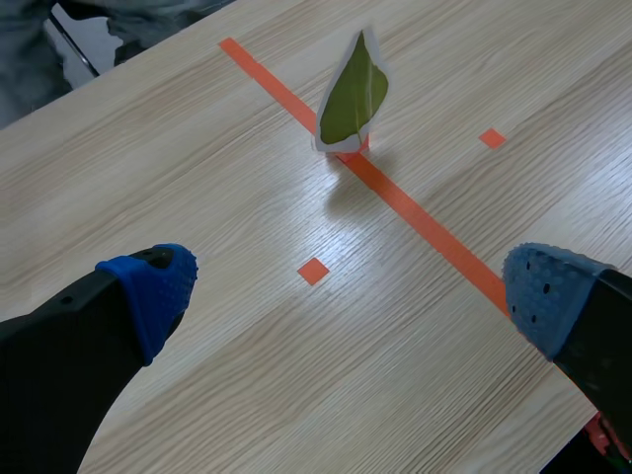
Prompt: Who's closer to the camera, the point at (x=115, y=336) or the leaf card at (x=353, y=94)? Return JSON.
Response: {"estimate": "point at (x=115, y=336)"}

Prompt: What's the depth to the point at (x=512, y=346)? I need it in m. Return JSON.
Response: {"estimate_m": 0.285}

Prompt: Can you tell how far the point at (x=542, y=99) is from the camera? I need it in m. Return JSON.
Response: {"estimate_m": 0.376}

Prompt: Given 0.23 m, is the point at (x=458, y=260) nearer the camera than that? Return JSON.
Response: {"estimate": false}

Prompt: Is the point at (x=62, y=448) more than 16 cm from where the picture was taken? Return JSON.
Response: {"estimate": false}

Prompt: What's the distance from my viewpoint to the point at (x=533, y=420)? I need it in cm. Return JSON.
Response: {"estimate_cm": 26.3}

